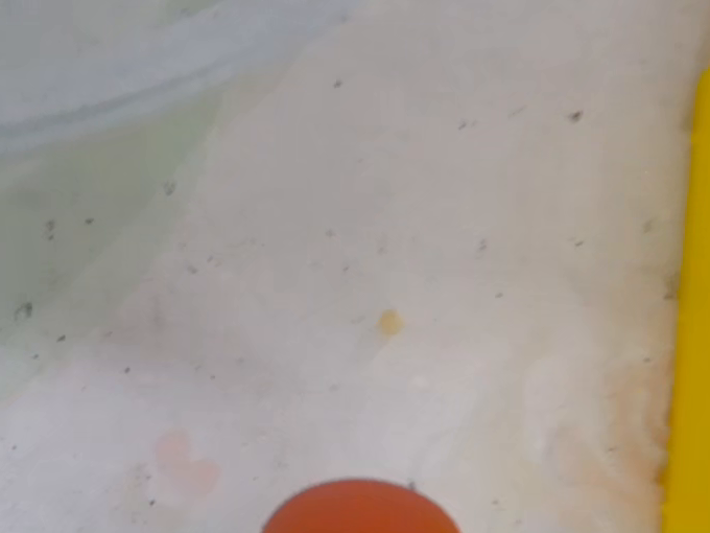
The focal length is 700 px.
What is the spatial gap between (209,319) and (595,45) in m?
0.117

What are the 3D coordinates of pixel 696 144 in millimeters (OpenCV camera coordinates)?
(88, -29, 186)

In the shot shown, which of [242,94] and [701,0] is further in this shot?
[701,0]

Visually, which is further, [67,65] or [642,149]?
[642,149]

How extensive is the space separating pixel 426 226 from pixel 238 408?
0.062 m

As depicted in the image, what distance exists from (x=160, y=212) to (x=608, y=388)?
0.120 metres

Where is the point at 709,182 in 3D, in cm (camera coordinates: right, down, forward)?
(8.8, -1.9, 17.8)

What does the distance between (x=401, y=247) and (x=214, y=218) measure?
0.149 ft

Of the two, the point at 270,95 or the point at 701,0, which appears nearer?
the point at 270,95

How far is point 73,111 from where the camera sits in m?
0.163

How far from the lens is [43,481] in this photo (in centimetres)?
15.7

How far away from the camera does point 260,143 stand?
17.0cm

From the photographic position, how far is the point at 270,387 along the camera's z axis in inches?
6.59

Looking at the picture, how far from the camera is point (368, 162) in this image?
174 millimetres

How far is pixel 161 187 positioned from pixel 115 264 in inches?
0.78

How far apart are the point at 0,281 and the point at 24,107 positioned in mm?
37

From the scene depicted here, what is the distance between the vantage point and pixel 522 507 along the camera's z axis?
17.7cm

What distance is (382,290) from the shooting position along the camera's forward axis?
173 millimetres

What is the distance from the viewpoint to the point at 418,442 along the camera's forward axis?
0.173m

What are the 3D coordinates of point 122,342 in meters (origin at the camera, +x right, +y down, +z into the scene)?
(-0.054, 0.017, 0.162)

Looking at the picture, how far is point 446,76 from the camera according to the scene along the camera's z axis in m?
0.179
